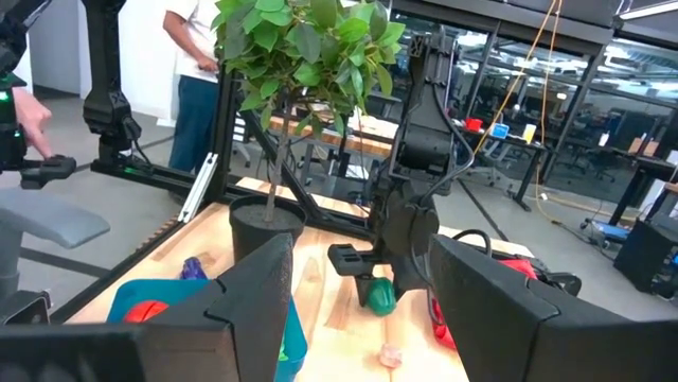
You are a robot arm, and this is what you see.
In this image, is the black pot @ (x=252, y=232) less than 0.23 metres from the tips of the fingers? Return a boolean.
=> false
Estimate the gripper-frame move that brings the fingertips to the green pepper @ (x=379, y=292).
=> right: 0.052 metres, then down: 0.259 metres, then forward: 0.321 metres
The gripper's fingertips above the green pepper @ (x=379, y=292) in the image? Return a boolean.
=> true
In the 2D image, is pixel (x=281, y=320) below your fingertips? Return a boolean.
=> true
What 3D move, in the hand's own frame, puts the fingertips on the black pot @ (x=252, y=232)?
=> left: 0.128 metres, then down: 0.172 metres, then forward: 0.338 metres
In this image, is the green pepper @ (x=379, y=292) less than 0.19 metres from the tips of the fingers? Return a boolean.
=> false
